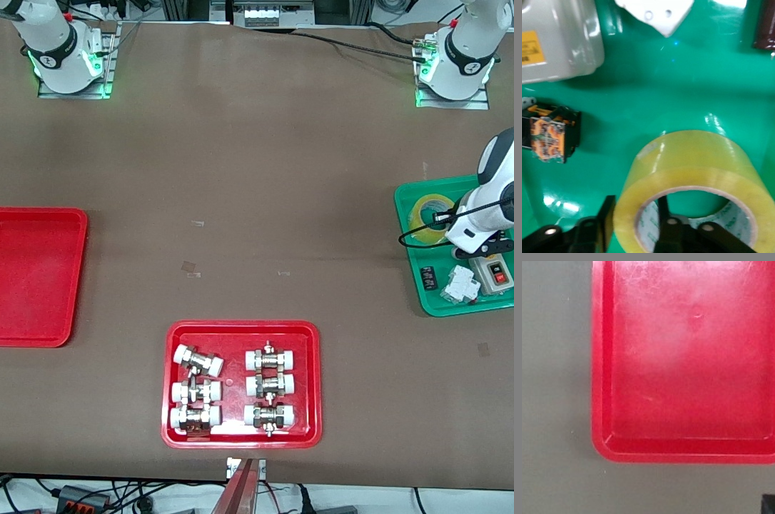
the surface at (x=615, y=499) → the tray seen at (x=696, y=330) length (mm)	257
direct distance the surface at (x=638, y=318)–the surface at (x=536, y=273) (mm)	143
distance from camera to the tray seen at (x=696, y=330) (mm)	575
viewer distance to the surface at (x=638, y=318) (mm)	572
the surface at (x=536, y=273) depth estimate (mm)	561
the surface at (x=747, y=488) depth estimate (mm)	622
